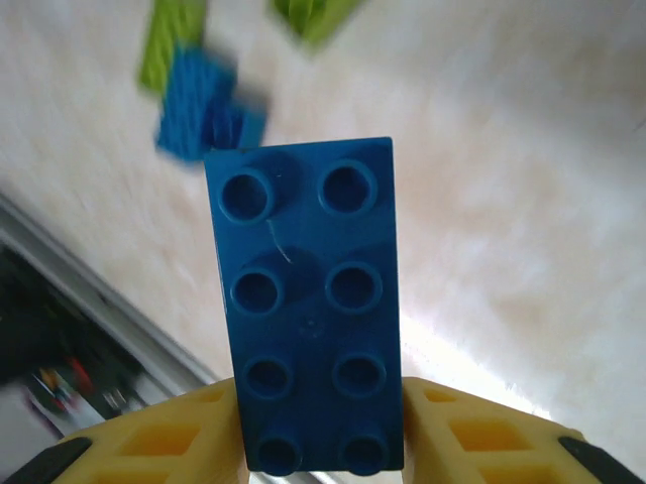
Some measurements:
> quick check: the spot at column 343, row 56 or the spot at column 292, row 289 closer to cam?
the spot at column 292, row 289
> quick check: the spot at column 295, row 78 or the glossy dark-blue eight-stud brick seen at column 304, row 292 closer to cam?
the glossy dark-blue eight-stud brick seen at column 304, row 292
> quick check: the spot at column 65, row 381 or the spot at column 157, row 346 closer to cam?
the spot at column 157, row 346
